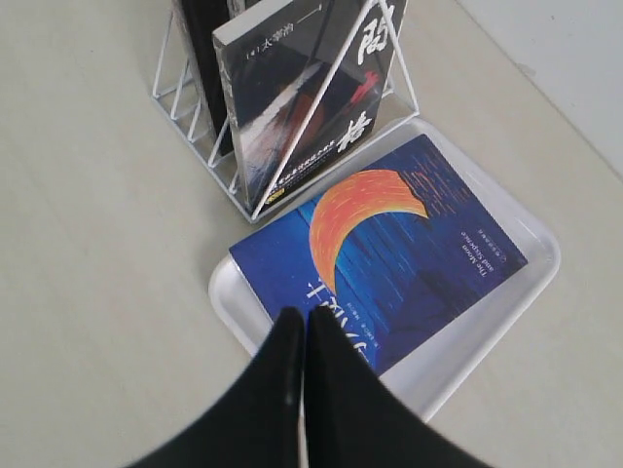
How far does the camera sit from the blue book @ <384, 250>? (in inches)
15.7 inches, roughly.

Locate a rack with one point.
<269, 188>

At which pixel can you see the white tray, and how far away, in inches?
<511, 297>, 16.0 inches

